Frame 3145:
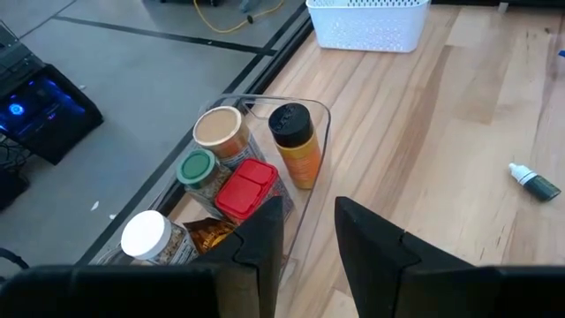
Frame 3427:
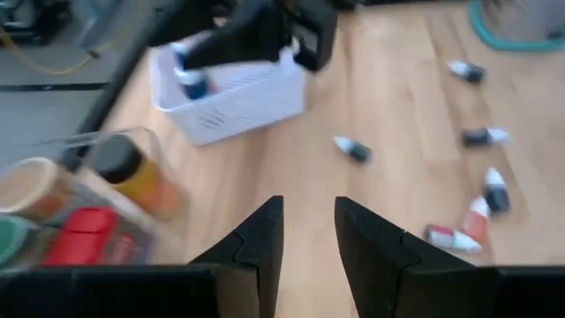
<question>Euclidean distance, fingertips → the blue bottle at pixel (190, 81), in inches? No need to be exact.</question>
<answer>The straight-line distance between the gripper tips and the blue bottle at pixel (190, 81) is 12 in.</answer>
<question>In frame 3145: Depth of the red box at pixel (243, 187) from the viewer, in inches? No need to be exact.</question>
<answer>From the lens, the red box at pixel (243, 187) is about 12 in away.</answer>
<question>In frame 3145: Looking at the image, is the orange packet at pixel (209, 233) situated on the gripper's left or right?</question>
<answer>Horizontally, the orange packet at pixel (209, 233) is offset from the gripper to the left.</answer>
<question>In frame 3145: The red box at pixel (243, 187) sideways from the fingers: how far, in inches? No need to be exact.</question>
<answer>The arm's lateral step to align the jaws with the red box at pixel (243, 187) is 2 in to the left.</answer>
